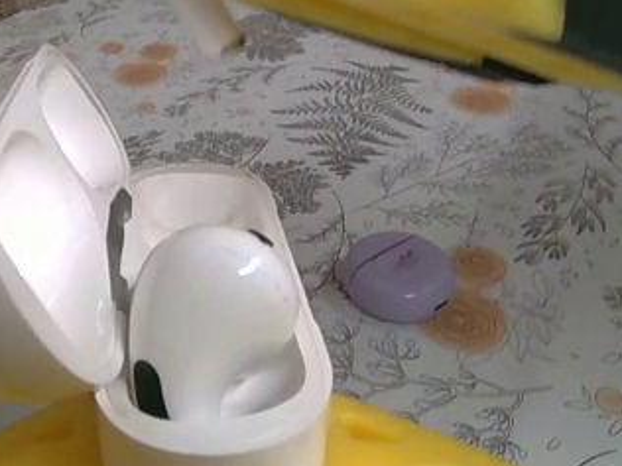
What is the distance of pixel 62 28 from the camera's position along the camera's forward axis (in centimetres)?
60.7

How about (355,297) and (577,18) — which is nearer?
(577,18)

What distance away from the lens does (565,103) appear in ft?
1.741

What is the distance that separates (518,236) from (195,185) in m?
0.328

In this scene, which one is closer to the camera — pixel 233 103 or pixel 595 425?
pixel 595 425

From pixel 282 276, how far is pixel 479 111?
0.472 m

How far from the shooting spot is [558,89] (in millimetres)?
547

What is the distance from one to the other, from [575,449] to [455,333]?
66 millimetres

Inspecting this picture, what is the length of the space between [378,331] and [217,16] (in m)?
0.268

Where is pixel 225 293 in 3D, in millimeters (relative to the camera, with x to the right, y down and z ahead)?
(-7, 5, 65)

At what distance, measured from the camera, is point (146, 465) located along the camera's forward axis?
0.063 metres

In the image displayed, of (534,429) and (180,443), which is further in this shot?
(534,429)

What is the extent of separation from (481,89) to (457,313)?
232mm

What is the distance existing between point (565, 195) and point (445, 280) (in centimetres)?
12.8

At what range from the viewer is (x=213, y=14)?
0.093 m

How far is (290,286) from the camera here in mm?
68

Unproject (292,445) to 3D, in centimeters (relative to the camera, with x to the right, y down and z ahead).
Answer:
(-0.2, 1.7, 6.4)

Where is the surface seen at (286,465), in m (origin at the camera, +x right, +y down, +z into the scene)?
(-0.002, 0.019, 0.064)

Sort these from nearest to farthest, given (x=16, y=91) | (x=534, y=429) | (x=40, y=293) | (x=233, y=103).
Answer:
(x=40, y=293) → (x=16, y=91) → (x=534, y=429) → (x=233, y=103)

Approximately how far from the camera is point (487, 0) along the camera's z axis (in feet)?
0.249

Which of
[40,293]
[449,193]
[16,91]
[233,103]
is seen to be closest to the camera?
[40,293]

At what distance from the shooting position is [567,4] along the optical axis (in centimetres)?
7.7

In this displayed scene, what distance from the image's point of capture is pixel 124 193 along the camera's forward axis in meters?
0.093
